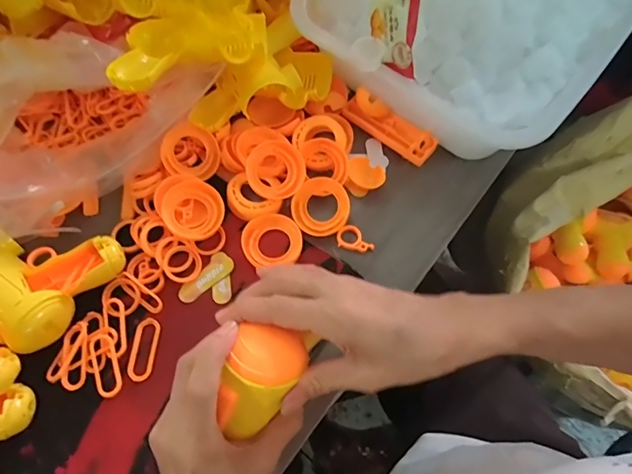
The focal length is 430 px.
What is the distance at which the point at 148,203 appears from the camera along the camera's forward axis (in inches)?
16.86

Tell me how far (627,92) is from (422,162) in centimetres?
78.6

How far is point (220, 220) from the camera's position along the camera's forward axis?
0.426m

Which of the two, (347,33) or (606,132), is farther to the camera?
(606,132)

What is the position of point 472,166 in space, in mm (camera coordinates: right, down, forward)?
(167, -75, 456)

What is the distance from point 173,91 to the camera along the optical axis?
1.445 ft

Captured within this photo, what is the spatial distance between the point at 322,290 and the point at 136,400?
0.217 m

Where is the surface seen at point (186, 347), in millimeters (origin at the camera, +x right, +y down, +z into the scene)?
(-117, 100, 388)

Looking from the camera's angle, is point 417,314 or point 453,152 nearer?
point 417,314

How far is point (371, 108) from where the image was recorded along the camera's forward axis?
18.74 inches

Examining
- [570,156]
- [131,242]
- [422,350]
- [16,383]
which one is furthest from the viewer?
[570,156]

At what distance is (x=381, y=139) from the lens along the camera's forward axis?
474 millimetres

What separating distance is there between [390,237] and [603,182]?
0.407 m

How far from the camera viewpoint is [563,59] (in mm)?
424

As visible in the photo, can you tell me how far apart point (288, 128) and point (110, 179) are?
0.195 meters

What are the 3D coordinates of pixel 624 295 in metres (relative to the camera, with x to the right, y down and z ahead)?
(0.219, 0.042, 0.304)

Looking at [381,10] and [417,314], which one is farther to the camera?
[381,10]

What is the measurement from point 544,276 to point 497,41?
1.297 feet

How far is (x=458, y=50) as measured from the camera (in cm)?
42.9

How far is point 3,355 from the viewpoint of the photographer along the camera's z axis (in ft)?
1.123

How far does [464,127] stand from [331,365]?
10.41 inches

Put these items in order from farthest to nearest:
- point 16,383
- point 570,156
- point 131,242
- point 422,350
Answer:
1. point 570,156
2. point 131,242
3. point 16,383
4. point 422,350

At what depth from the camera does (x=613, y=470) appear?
0.755 feet
